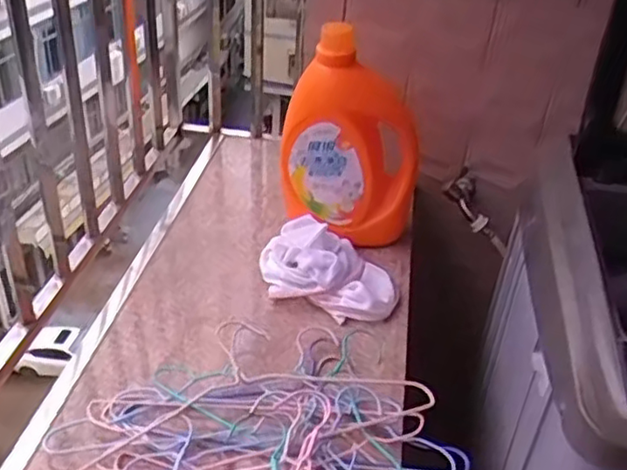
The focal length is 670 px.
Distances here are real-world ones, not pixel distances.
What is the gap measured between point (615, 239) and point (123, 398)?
0.695 metres

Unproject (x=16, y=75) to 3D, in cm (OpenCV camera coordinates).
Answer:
(-39.5, -21.2, 88.8)

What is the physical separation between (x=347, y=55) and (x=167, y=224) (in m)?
0.449

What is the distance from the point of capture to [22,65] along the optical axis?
879 millimetres

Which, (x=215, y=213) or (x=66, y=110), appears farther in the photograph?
(x=215, y=213)

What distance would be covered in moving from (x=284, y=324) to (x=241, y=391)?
16.0 centimetres

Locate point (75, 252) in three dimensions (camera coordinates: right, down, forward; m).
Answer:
(-0.394, 0.030, 1.105)

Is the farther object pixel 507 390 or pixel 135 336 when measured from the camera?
pixel 135 336

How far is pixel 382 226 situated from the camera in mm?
1095

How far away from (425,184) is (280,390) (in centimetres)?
60.1

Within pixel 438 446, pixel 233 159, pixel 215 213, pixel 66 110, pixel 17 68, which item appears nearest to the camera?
pixel 438 446

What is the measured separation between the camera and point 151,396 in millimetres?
807

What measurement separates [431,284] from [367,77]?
0.429m

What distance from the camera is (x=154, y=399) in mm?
805

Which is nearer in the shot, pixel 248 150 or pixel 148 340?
pixel 148 340

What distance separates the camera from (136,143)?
1.225m

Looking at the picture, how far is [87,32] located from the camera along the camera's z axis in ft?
3.312

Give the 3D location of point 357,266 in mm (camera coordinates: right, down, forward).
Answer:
(68, 48, 1028)

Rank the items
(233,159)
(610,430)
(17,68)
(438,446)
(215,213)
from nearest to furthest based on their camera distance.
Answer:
(610,430), (438,446), (17,68), (215,213), (233,159)

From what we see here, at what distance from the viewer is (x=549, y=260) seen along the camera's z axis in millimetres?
820

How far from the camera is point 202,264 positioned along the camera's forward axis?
1.141 metres

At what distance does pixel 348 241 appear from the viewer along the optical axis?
3.436 feet

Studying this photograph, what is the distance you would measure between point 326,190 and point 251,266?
6.80 inches
